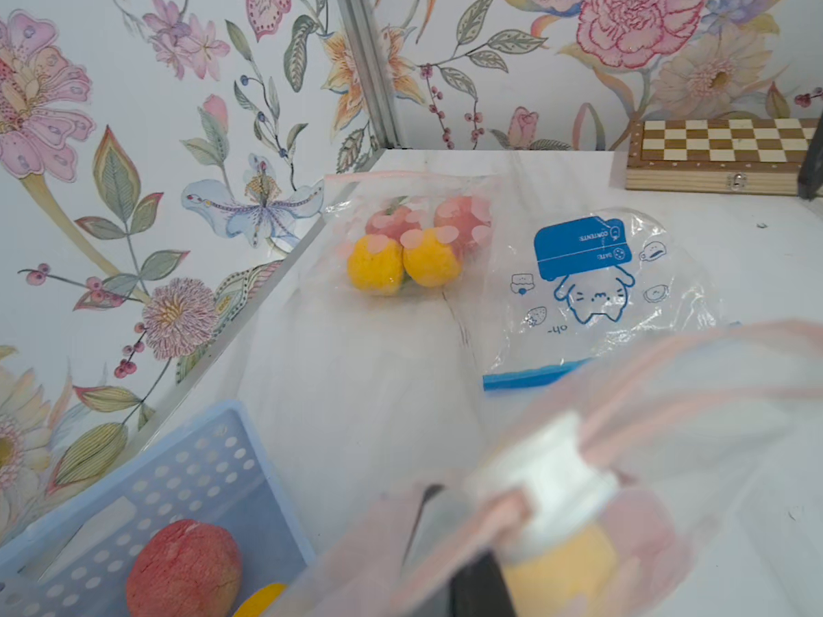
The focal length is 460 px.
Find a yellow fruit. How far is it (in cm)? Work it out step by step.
Position in the image: (375, 274)
Endpoints: (375, 234), (375, 294)
Size in pixels = 294 - 234 = 60 px
Real size ≈ 6.0 cm
Depth = focal length * real size / size in pixels = 460 * 6.0 / 60 = 46.0 cm
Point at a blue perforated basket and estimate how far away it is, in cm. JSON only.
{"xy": [46, 583], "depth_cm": 31.0}
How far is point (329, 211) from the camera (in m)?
0.622
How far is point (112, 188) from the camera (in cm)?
45.2
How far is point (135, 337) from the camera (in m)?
0.478
